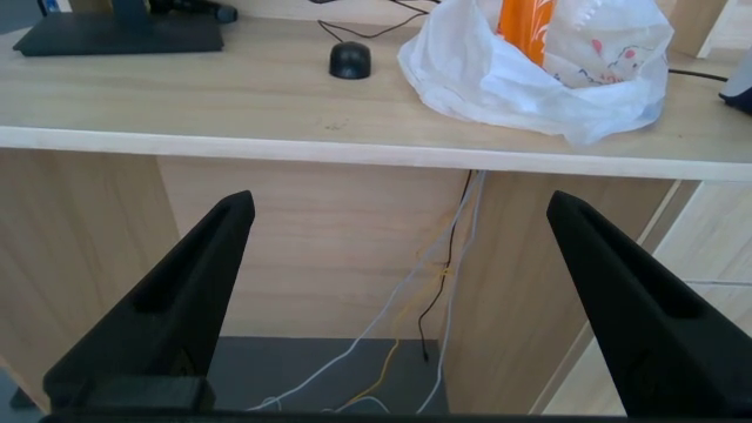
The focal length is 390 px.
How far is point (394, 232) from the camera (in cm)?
98.8
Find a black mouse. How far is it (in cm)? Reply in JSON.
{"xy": [348, 59], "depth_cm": 45.7}
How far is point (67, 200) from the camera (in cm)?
60.9
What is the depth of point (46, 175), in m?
0.57
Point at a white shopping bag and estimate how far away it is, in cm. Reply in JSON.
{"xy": [585, 99], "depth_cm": 29.3}
